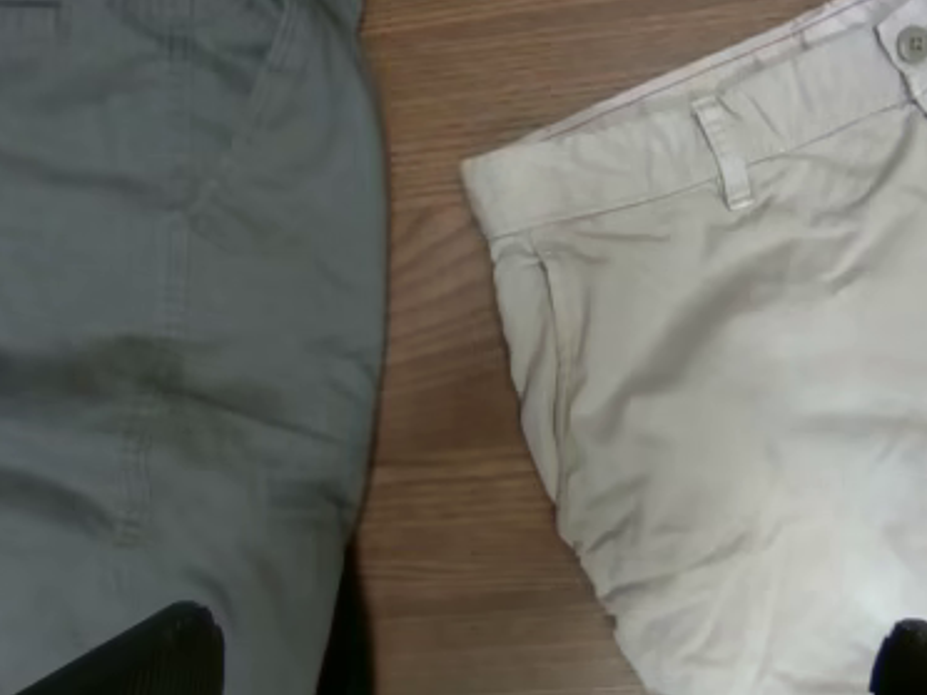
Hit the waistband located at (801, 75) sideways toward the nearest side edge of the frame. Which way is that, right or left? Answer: right
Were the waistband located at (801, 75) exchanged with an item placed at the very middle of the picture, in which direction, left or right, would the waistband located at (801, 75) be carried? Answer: left
